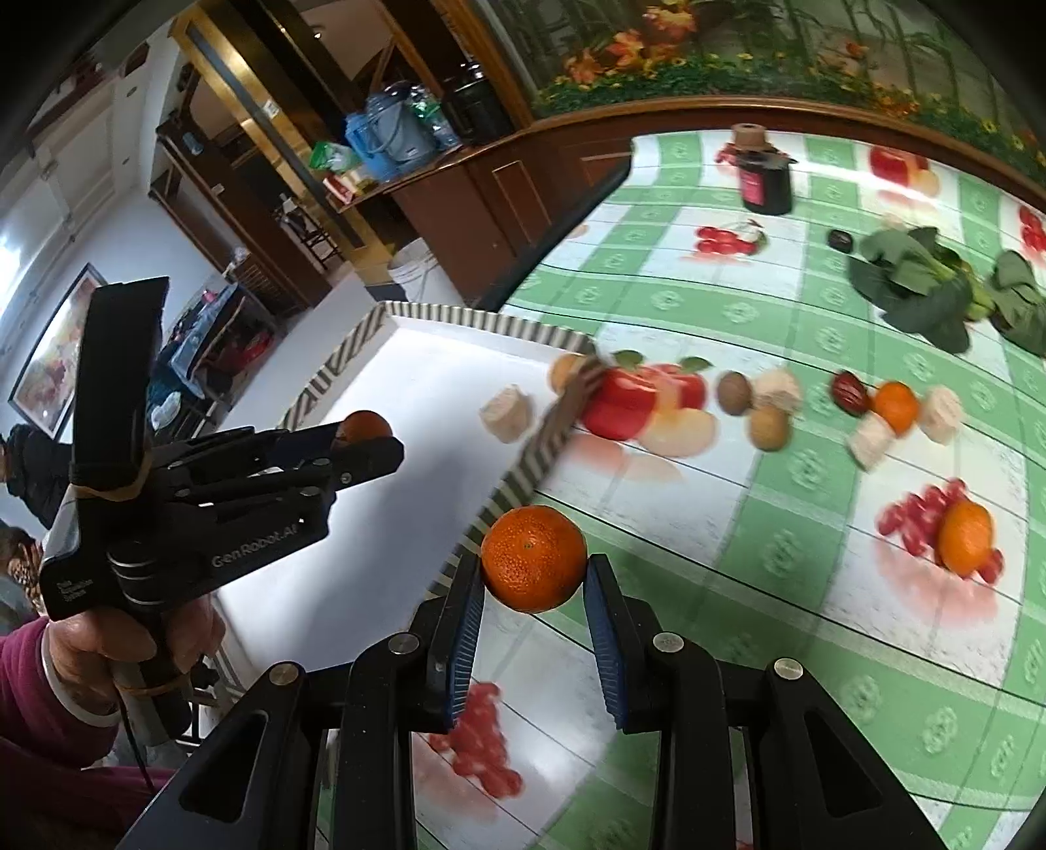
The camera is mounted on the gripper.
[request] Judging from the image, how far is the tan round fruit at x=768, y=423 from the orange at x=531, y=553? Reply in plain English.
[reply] I get 5.6 inches.
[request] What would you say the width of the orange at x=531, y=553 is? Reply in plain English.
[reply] Maybe 1.2 inches.
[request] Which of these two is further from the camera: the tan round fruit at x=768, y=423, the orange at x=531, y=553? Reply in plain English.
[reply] The tan round fruit is further away.
